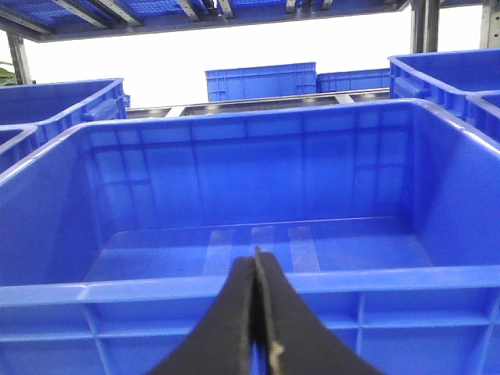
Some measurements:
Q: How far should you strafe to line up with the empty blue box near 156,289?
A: That's 49 mm left.
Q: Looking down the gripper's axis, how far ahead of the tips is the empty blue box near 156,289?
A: It's 63 mm.
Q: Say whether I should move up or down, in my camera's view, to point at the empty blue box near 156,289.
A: Down, in its own frame.
